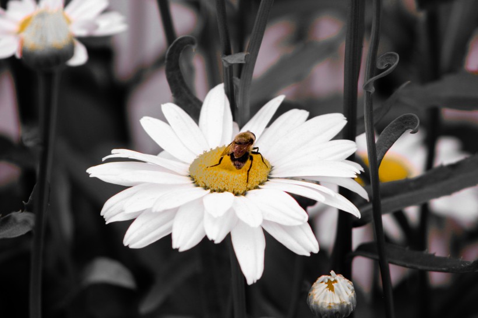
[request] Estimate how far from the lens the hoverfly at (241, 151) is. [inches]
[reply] Roughly 9.8 inches.
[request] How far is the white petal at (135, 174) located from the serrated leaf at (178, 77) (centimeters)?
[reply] Roughly 4.7 centimeters.
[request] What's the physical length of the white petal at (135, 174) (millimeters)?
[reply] Roughly 29 millimeters.
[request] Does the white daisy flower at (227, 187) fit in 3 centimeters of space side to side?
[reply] No.
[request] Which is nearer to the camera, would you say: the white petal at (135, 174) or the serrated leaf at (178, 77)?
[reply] The white petal.
